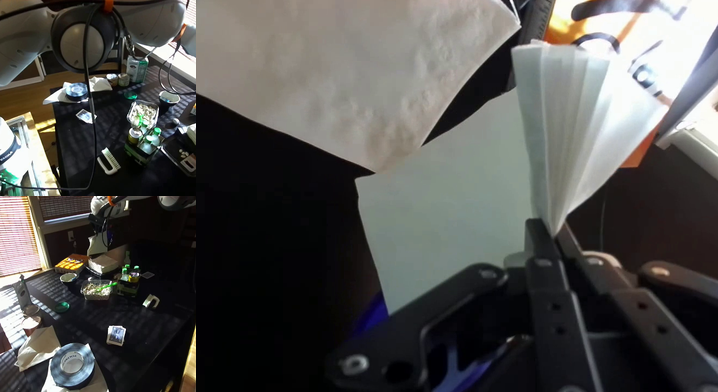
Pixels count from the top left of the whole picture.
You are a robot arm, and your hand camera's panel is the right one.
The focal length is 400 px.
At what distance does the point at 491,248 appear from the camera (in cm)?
20.8

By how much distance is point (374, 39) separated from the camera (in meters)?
0.267

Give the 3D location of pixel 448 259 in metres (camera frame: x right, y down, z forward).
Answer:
(-0.005, 0.035, 0.219)

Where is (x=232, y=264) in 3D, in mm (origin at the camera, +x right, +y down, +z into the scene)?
(-234, 71, 429)

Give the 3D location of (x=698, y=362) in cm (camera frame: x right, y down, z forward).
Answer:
(4.6, 3.1, 7.3)

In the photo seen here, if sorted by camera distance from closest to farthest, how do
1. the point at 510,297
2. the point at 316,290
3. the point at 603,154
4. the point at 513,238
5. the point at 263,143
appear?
the point at 510,297, the point at 603,154, the point at 513,238, the point at 263,143, the point at 316,290

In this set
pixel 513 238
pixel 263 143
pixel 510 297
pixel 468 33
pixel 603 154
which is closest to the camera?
pixel 510 297

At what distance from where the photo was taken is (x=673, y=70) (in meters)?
0.423

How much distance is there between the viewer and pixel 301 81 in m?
0.268

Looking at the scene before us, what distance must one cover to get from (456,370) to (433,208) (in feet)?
0.390

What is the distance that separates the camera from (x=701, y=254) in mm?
873

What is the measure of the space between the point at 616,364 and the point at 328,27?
0.249 metres

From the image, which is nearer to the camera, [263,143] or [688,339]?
[688,339]

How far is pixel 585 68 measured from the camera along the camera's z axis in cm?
16.6

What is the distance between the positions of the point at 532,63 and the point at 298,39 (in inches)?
6.30

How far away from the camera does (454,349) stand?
108 mm

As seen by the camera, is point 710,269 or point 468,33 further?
point 710,269

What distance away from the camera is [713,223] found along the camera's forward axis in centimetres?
86.4

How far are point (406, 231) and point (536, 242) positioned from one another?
10.0 cm

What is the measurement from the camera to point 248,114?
10.53 inches

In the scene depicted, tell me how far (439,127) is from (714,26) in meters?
0.311

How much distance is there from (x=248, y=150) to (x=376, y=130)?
141 millimetres

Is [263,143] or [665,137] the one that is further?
[665,137]
